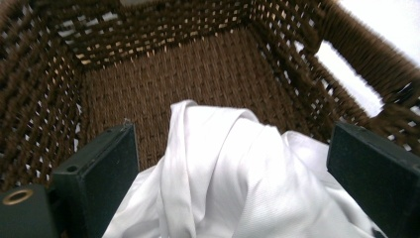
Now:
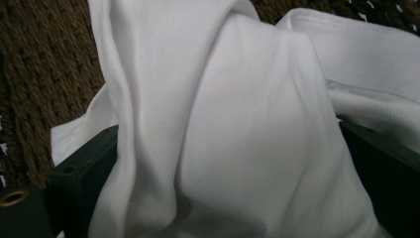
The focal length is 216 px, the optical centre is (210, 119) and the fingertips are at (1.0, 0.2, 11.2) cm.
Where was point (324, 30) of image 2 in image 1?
[305, 145]
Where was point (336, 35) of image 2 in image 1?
[312, 149]
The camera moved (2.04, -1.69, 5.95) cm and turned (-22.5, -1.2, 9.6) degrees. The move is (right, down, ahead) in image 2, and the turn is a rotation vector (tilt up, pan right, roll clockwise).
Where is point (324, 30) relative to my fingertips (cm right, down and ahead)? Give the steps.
In image 1: (305, 145)
Lens distortion: small
With the camera's turn undone = (305, 145) rotated by (22.5, 1.2, -9.6) degrees = (311, 41)
Parallax in x = 311 - 324 = -13 px
Pixels from centre = 311 - 210 = 101 px
Depth = (focal length * move right - pixels from centre * move ahead) / parallax = (216 * 2.04 - 101 * 5.95) / (-13) = (440.64 - 600.95) / (-13) = -160.31 / (-13) = 12.3 cm
Right of the camera = (x - centre x) * depth / focal length = (324 - 210) * 12.3 / 216 = 6.5 cm
Down from the camera = (y - centre y) * depth / focal length = (30 - 119) * 12.3 / 216 = -5.1 cm
From the fingertips = (right, down, depth) - fingertips = (6.5, -5.1, 12.3) - (1.0, 0.2, 11.2) = (5.5, -5.3, 1.1) cm
Would closing now pinch that exact spot? no
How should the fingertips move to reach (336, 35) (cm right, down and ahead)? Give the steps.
In image 1: (312, 149)
Lens distortion: small
With the camera's turn undone = (312, 149) rotated by (22.5, 1.2, -9.6) degrees = (318, 44)
Parallax in x = 318 - 336 = -18 px
Pixels from centre = 318 - 210 = 108 px
Depth = (focal length * move right - pixels from centre * move ahead) / parallax = (216 * 2.04 - 108 * 5.95) / (-18) = (440.64 - 642.6) / (-18) = -201.96 / (-18) = 11.2 cm
Right of the camera = (x - centre x) * depth / focal length = (336 - 210) * 11.2 / 216 = 6.5 cm
Down from the camera = (y - centre y) * depth / focal length = (35 - 119) * 11.2 / 216 = -4.4 cm
From the fingertips = (right, down, depth) - fingertips = (6.5, -4.4, 11.2) - (1.0, 0.2, 11.2) = (5.5, -4.6, 0.0) cm
Would closing now pinch that exact spot? no
